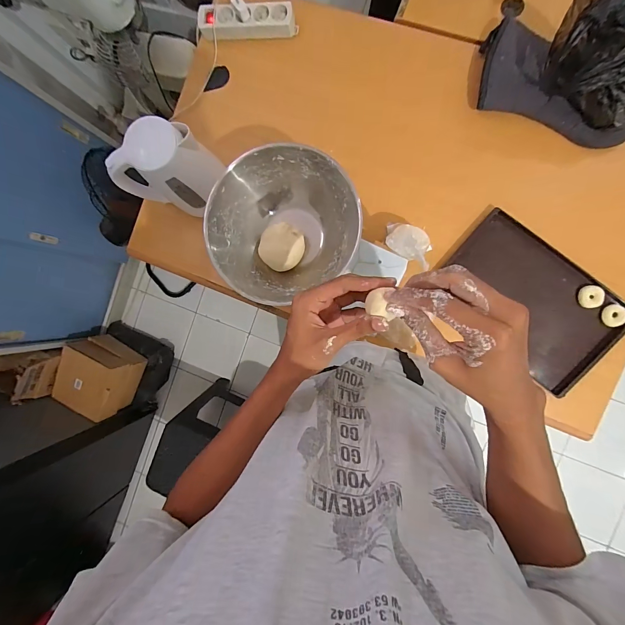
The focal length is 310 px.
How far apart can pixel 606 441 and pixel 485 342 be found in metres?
2.016

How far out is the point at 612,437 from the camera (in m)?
1.535

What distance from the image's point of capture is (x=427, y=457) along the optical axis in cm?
33.4

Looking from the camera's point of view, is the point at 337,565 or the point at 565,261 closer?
the point at 337,565

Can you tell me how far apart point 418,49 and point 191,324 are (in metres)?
1.350

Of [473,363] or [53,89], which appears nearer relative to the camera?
[473,363]

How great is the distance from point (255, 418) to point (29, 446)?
1.498 m

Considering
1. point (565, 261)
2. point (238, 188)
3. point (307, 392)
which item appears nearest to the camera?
point (307, 392)

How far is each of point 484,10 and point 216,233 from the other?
76.2 centimetres

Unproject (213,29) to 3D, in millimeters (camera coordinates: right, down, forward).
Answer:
(-232, -665, 726)

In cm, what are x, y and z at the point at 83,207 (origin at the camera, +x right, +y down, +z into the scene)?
(-94.7, -43.3, 128.3)

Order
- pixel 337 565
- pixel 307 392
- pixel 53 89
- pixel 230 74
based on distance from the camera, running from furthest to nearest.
1. pixel 53 89
2. pixel 230 74
3. pixel 307 392
4. pixel 337 565

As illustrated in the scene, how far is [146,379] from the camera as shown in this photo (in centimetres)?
141.6

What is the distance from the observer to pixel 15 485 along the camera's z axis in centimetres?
91.5

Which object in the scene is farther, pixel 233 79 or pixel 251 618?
pixel 233 79

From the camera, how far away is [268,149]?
1.698 feet

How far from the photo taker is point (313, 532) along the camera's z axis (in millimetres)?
219

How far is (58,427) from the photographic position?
1.349m

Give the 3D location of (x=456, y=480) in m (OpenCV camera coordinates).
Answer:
(0.153, 0.178, 0.328)

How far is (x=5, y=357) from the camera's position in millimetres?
1243

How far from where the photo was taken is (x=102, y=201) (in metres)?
1.100

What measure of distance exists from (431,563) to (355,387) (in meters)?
0.210

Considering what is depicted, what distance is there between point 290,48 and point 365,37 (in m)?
0.180
